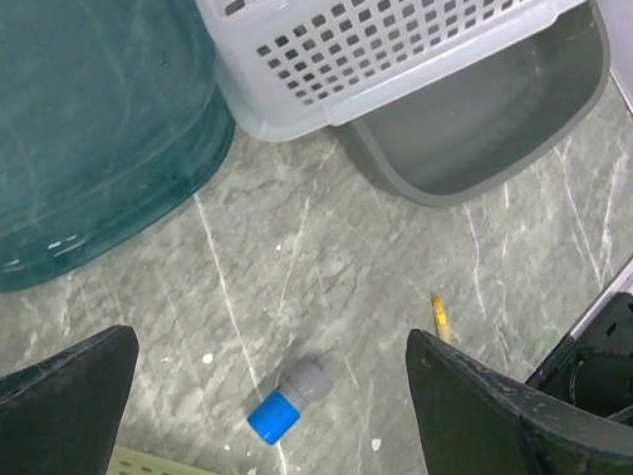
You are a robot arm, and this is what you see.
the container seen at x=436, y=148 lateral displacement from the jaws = 12.2 centimetres to the right
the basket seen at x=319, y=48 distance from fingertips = 17.9 centimetres
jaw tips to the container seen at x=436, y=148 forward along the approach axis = 27.7 centimetres
